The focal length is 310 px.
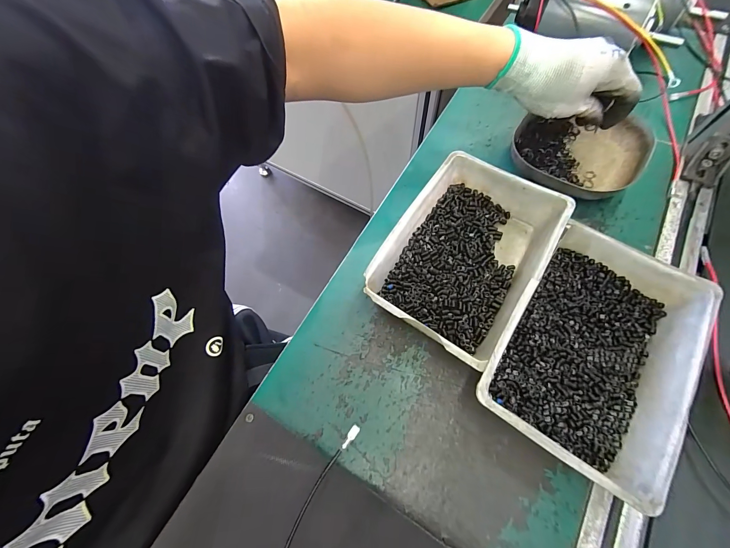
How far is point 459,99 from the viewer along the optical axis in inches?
17.82

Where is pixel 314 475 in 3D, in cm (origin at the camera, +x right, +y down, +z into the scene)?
(-4.5, 18.0, 27.8)

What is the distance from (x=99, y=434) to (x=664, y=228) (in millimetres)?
564

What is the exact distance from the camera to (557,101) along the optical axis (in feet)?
1.033

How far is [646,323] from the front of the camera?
304 millimetres

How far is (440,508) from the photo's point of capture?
26.5 centimetres

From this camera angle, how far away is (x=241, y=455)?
0.285 m

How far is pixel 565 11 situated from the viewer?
1.408 feet

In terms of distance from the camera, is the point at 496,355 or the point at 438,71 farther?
the point at 438,71

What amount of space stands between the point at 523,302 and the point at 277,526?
0.950 ft

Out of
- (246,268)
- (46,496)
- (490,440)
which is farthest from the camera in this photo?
(246,268)

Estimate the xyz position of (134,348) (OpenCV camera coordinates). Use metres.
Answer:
(-0.166, 0.054, 0.224)

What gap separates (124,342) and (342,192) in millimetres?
935

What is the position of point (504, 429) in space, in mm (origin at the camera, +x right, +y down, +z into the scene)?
(129, 144, 288)

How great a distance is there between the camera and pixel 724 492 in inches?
10.17

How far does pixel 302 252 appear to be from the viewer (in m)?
1.172

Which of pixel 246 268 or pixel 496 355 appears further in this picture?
pixel 246 268

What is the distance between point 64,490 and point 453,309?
0.324 meters

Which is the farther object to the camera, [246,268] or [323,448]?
[246,268]

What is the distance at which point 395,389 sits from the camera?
305 millimetres

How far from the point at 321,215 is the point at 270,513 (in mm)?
1065

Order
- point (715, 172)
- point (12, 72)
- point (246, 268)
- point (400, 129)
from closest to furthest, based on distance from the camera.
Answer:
point (12, 72) < point (715, 172) < point (400, 129) < point (246, 268)

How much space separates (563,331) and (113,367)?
36.8 centimetres
